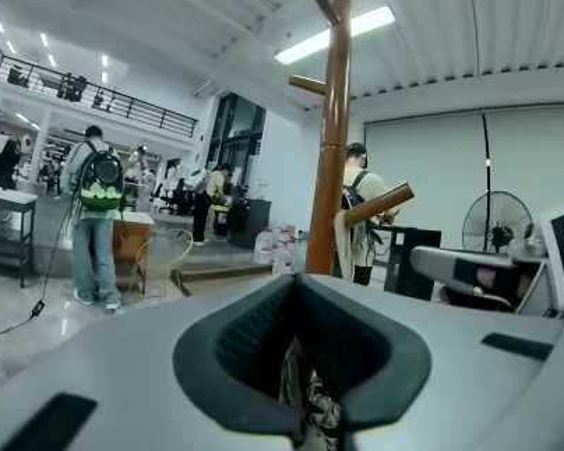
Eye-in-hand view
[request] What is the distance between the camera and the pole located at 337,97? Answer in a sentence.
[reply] Looking through the camera, the pole located at 337,97 is about 0.24 metres away.
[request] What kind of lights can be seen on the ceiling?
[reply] Long, bright white strip lights can be seen on the ceiling.
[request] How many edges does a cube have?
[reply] Twelve edges
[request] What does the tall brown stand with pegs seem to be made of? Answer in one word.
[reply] Wood
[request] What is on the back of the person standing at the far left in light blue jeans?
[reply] A black and green backpack is on the person's back.
